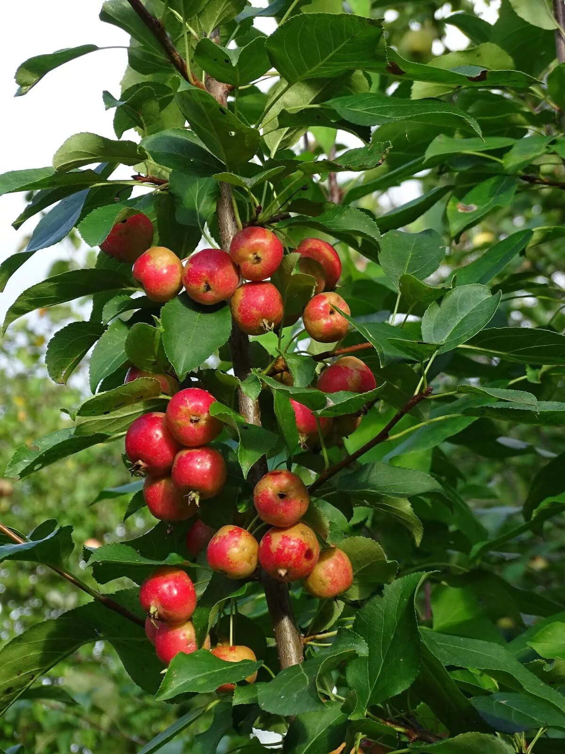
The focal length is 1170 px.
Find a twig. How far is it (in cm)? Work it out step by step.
Pixel: (251, 414)
Endpoints: (214, 29), (282, 667)
Span in the image = sqrt((282 - 214)**2 + (667 - 29)**2) = 642 px
Real span ~ 32.7 cm
Distance from the camera = focal length * real span / span in the image = 1170 * 32.7 / 642 = 59.6 cm
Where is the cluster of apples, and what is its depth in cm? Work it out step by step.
Pixel: (229, 274)
Endpoints: (100, 247), (346, 305)
Span in the image = sqrt((346 - 100)**2 + (305 - 247)**2) = 253 px
Real span ~ 12.7 cm
Distance from the camera = focal length * real span / span in the image = 1170 * 12.7 / 253 = 58.7 cm
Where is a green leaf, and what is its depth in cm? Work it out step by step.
Pixel: (400, 111)
Endpoints: (326, 104), (475, 120)
Span in the image = sqrt((475 - 326)**2 + (120 - 104)**2) = 150 px
Real span ~ 7.4 cm
Distance from the camera = focal length * real span / span in the image = 1170 * 7.4 / 150 = 57.7 cm
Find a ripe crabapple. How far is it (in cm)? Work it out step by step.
Pixel: (150, 445)
Endpoints: (148, 414), (154, 476)
Span in the image = sqrt((154 - 148)**2 + (476 - 414)**2) = 62 px
Real span ~ 3.1 cm
Distance from the camera = focal length * real span / span in the image = 1170 * 3.1 / 62 = 58.5 cm
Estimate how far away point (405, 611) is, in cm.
56.6
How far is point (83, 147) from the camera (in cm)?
58.9
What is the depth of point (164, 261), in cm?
58.7
